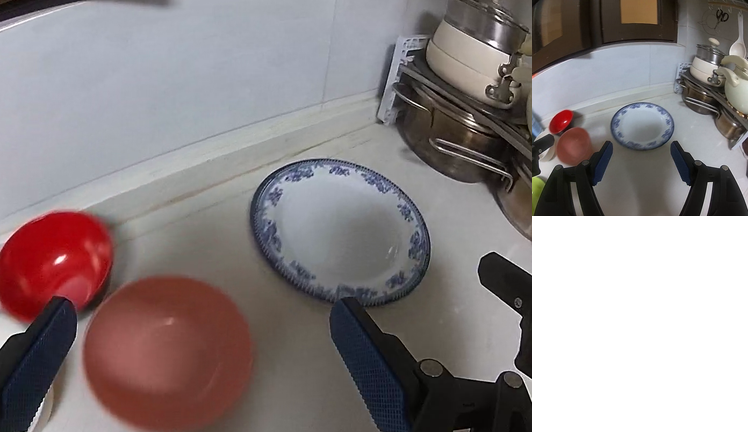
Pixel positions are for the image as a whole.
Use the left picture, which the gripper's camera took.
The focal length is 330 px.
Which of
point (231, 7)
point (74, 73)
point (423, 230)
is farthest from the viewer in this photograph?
point (423, 230)

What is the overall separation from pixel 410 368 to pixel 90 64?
294 mm

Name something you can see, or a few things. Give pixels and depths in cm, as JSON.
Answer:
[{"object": "pink bowl", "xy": [168, 353], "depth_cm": 24.8}, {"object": "red bowl", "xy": [54, 264], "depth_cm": 27.5}]

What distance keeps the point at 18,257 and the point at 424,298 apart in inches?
16.40

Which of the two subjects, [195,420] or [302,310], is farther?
[302,310]

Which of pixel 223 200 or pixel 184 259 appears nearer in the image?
pixel 184 259

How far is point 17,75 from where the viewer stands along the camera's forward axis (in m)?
0.190

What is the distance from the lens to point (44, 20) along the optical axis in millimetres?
178

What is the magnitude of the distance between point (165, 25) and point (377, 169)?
34.2cm

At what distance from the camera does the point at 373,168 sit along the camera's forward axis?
46.3cm

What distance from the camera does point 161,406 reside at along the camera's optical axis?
0.699 ft

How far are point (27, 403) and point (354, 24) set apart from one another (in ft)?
1.592

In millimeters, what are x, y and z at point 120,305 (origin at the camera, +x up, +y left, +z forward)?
(-72, 113, 238)

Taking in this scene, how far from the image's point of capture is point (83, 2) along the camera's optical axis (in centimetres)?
18.9

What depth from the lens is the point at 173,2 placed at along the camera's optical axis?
237 millimetres

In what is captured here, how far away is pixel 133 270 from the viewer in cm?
31.2

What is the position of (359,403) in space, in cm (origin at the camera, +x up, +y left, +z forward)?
(-16.0, -8.8, 24.7)

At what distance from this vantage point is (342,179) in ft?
1.400
